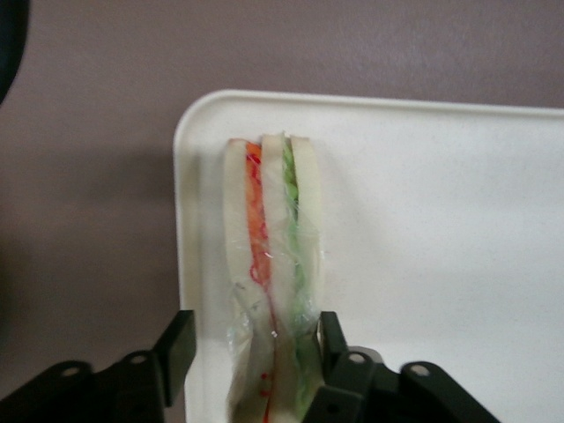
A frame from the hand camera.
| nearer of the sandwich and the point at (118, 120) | the sandwich |
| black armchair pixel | no black armchair visible |
